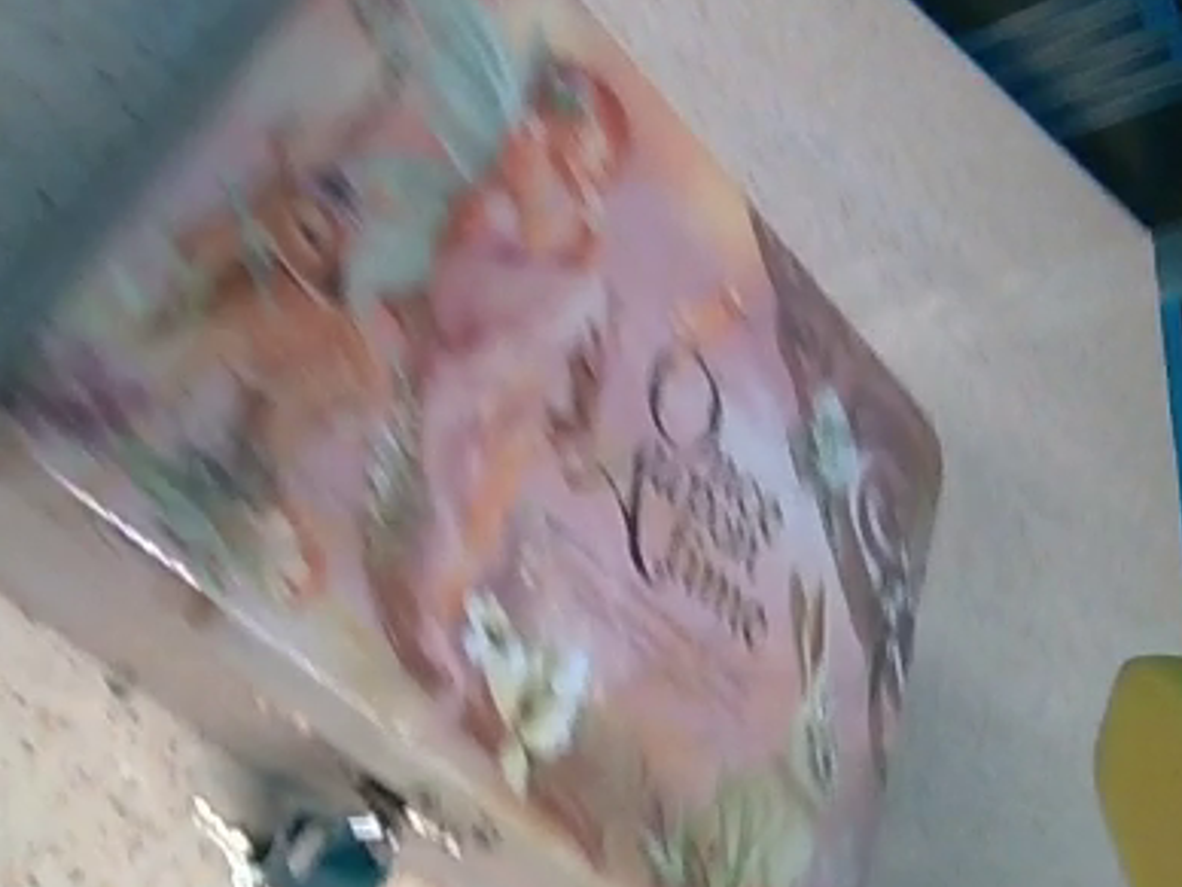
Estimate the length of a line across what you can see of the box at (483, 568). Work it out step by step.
Real span ≈ 21.0 cm
Edge pixels: (224, 828), (797, 255)
Span in the image = √((797 - 224)² + (828 - 255)²) = 810 px
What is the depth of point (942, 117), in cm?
63.2
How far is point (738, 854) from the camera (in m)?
0.265
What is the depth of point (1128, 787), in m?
0.089
